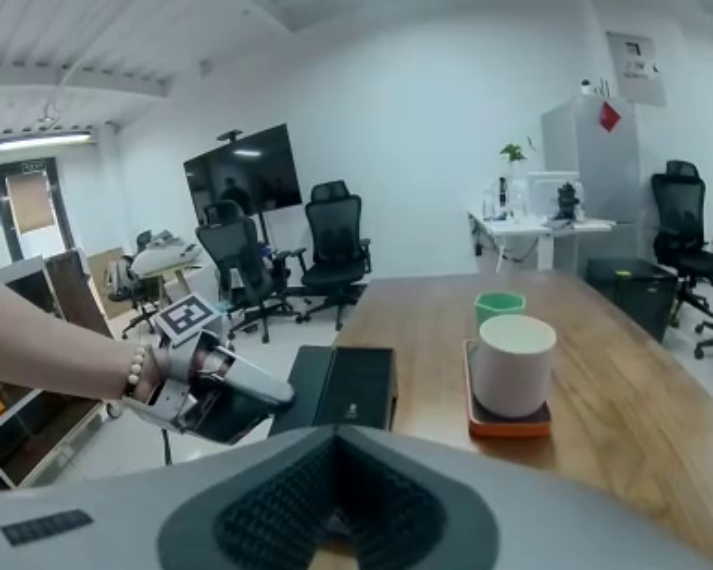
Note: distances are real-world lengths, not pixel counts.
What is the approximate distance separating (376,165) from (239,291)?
1511mm

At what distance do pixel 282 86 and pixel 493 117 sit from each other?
183.6 centimetres

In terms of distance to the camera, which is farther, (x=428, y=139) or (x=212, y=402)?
(x=428, y=139)

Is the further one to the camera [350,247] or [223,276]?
[350,247]

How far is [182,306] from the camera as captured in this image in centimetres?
29.7

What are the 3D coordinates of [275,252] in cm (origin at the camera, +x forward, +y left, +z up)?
(265.2, 80.0, 32.4)

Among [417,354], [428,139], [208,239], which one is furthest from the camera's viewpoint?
[428,139]

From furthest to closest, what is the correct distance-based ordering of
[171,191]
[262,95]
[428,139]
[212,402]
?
[171,191] → [262,95] → [428,139] → [212,402]

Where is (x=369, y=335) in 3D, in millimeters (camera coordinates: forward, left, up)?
(517, -25, -96)

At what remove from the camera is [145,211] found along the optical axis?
3061 millimetres

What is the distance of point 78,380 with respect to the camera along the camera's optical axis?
191 mm

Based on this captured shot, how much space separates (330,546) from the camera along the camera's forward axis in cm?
17.0

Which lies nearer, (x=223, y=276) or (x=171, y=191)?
(x=223, y=276)

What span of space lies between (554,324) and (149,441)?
5.697 ft

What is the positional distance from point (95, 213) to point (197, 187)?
7.220ft

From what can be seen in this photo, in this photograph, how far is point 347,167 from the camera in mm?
2307

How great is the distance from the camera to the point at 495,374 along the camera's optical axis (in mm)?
260

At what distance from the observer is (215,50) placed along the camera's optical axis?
84.29 inches

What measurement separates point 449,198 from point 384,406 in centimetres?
221.2

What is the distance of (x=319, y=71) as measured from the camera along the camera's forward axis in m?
2.093

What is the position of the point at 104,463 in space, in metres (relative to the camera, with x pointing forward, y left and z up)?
(0.913, 1.248, -0.897)

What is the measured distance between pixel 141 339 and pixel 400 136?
306.4cm

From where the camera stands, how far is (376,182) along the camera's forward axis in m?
2.285
